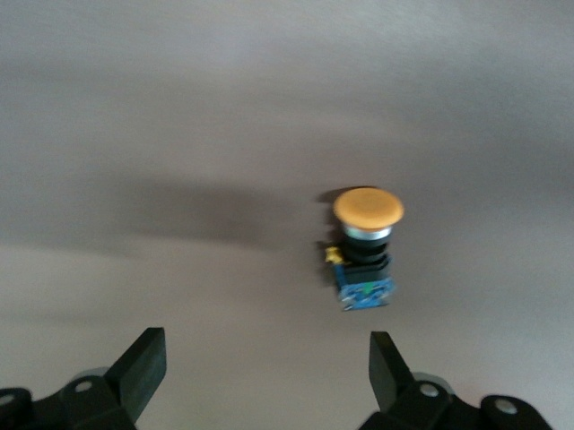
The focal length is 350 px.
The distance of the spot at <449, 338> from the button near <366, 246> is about 167 millimetres.
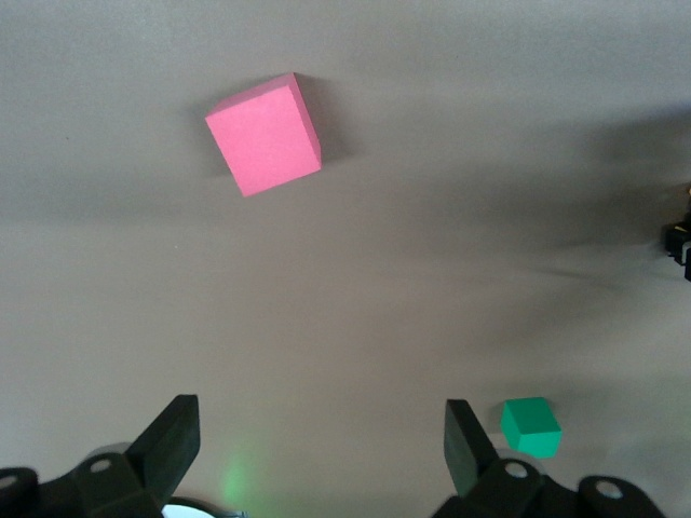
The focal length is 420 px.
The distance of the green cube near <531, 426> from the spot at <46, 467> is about 610 millimetres.
